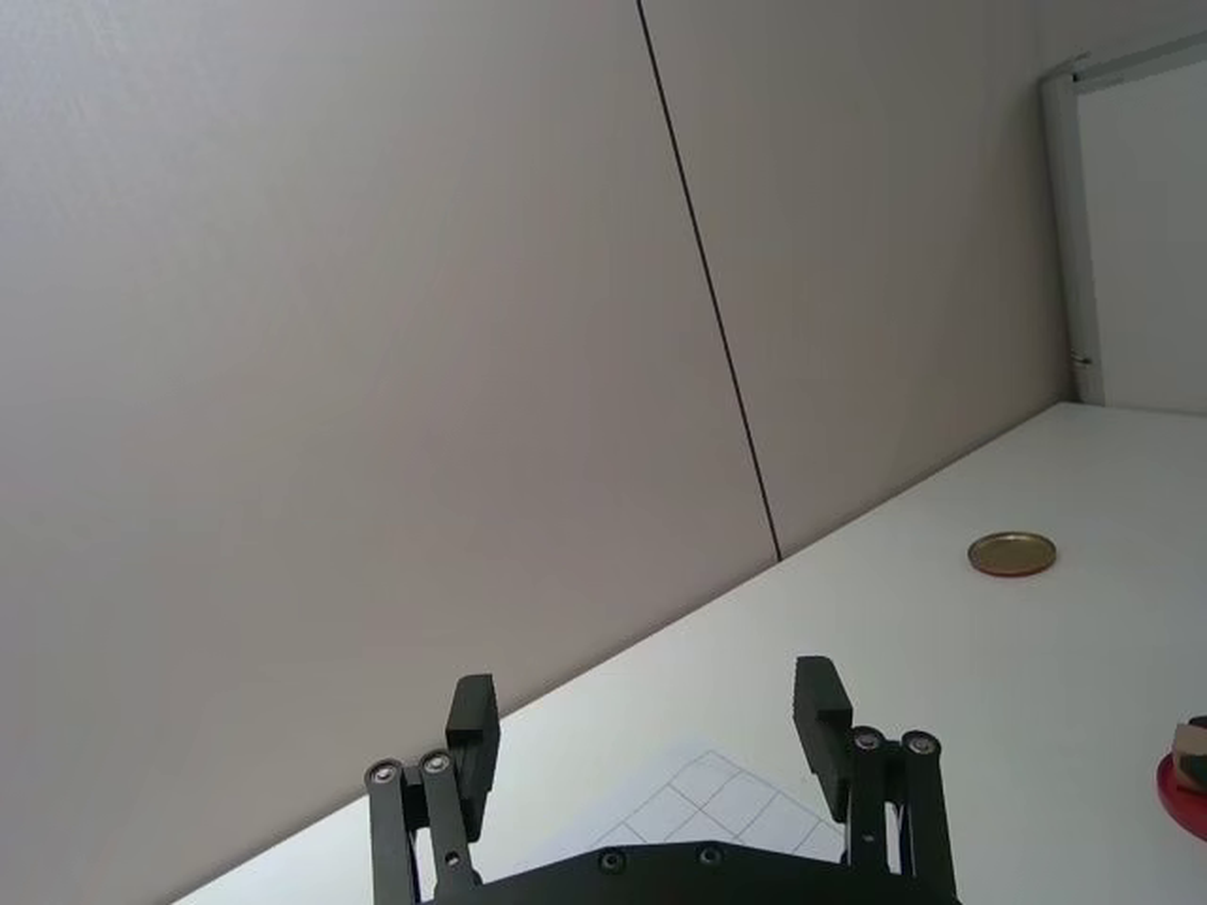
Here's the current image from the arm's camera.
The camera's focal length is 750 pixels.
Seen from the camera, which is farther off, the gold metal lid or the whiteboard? The whiteboard.
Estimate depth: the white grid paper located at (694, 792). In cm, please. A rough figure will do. Approx. 45 centimetres.
